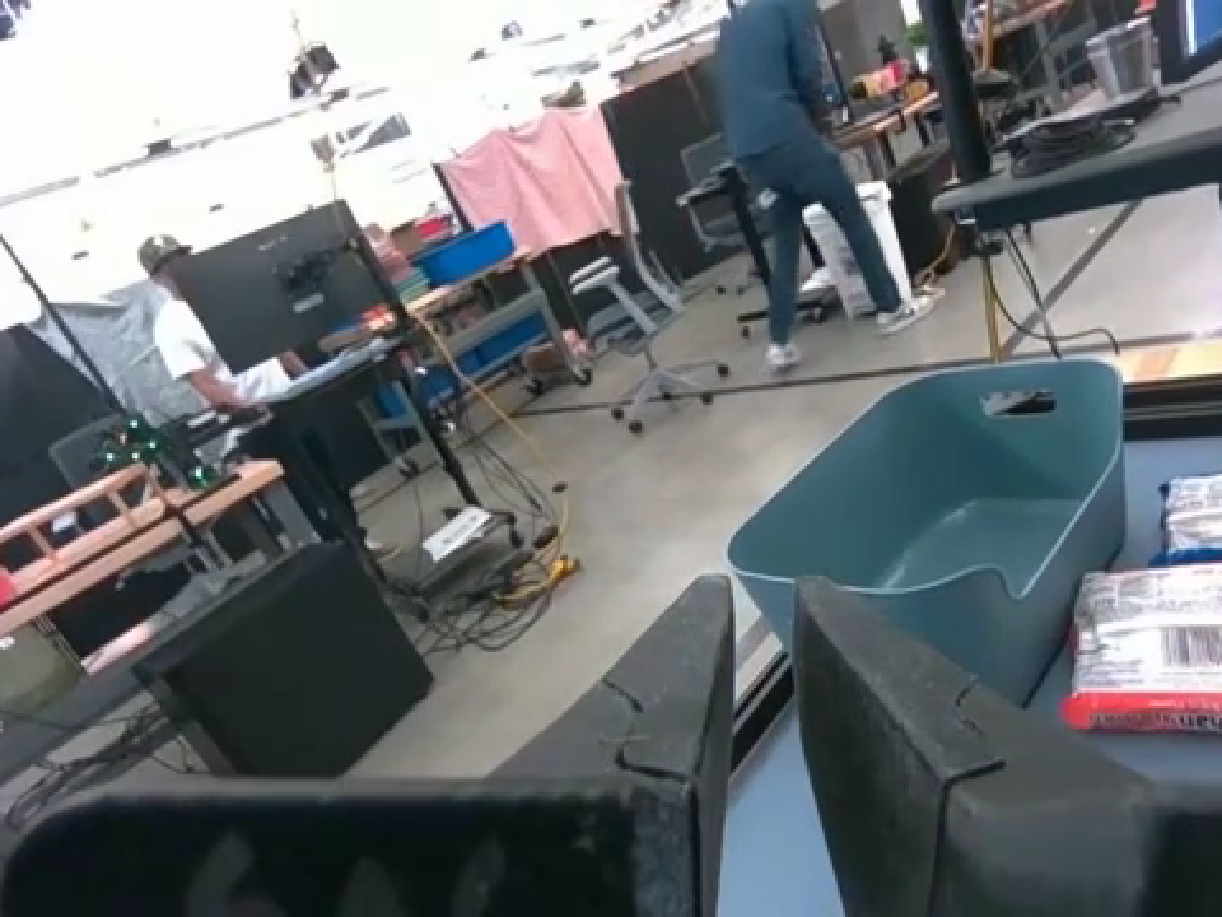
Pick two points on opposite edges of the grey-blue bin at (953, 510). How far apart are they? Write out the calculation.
Actual size ≈ 21.6 cm
Edge pixels: (803, 470), (1119, 548)
Apparent size = √((1119 - 803)² + (548 - 470)²) = 325 px
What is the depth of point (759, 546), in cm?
56.2
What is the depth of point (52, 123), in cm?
437.4
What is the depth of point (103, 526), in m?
2.544
